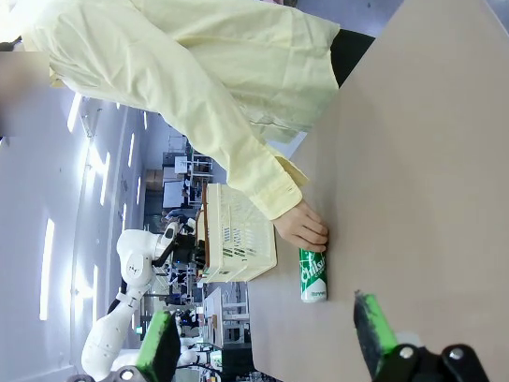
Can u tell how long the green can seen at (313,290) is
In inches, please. 4.0 in
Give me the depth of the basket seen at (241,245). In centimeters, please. 95.1 cm
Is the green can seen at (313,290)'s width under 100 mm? yes
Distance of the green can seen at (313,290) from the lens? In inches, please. 25.8 in
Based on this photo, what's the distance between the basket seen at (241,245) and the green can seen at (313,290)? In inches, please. 13.6 in
